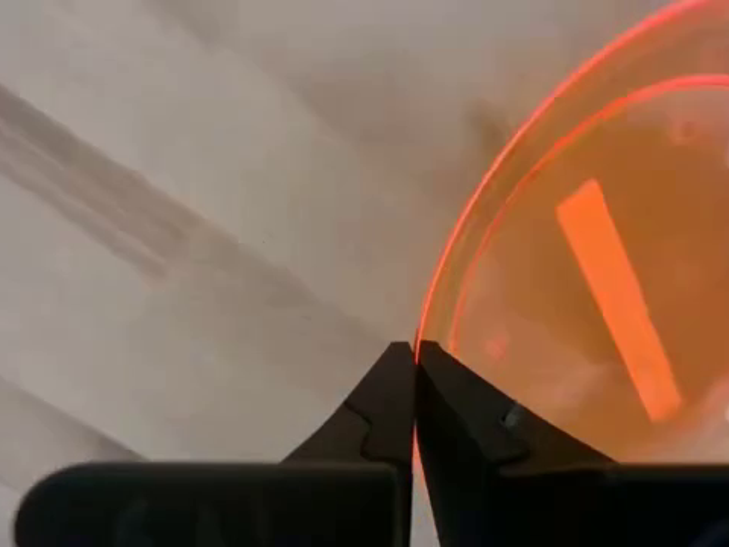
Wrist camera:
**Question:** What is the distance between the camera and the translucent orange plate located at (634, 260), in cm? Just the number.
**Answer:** 15.1

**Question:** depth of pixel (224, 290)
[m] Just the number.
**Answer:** 0.160

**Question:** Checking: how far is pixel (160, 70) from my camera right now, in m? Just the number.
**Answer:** 0.138

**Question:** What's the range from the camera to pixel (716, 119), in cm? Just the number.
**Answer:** 13.8

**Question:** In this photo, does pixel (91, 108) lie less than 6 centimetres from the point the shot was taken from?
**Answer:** No

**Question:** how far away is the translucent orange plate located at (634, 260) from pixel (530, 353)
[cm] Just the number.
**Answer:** 4.3

